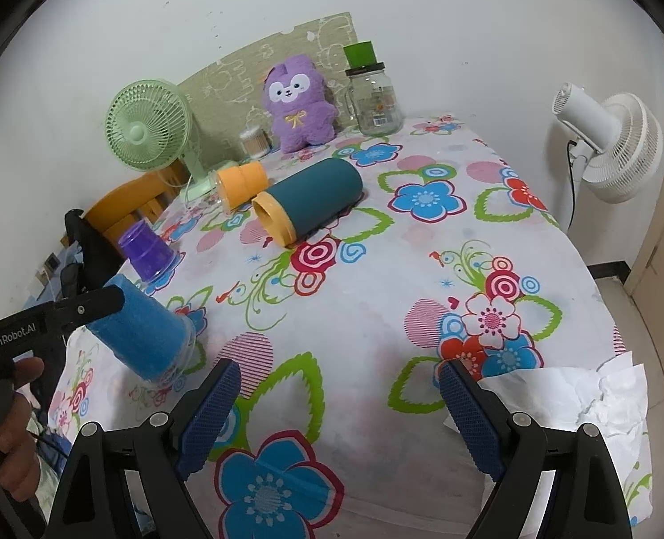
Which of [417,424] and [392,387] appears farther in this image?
[392,387]

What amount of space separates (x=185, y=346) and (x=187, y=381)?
3.5 cm

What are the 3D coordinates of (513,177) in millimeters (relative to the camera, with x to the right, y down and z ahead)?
(215, -114, 263)

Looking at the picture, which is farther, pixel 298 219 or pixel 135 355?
pixel 298 219

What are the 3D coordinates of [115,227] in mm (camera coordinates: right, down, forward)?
(-853, -182, 825)

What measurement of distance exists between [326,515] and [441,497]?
0.06m

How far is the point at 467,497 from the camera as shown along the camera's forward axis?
0.285ft

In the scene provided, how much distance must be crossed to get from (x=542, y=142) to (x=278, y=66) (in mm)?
684

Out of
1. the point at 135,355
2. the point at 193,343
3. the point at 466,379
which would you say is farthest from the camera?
the point at 193,343

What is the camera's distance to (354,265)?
233 mm

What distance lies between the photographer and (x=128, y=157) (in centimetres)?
44.8

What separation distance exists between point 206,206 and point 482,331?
1.679ft

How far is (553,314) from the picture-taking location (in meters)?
0.14

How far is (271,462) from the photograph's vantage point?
0.13 metres

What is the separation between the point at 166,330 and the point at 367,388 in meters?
0.15

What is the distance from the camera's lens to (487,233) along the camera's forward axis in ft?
0.69

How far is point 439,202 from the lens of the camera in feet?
0.86

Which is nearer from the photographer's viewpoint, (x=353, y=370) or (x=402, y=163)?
(x=353, y=370)

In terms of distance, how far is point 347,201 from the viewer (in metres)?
0.29

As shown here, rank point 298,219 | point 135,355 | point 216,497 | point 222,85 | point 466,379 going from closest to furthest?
point 466,379 < point 216,497 < point 135,355 < point 298,219 < point 222,85

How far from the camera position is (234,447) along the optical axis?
144 millimetres

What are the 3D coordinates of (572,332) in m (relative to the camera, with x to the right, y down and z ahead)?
(0.157, 0.038, 0.123)

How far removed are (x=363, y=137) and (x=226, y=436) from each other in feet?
1.72
